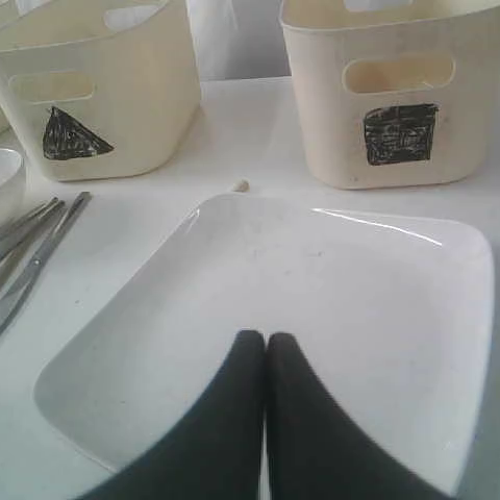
For the fingers to line up with the white plate at pixel (x=383, y=297), the hand should shift 8.0 cm right.
With respect to the fingers, the knife at pixel (x=3, y=313) is located on the left.
The approach-axis offset between the TCP and the knife at pixel (x=3, y=313) is 24.7 cm.
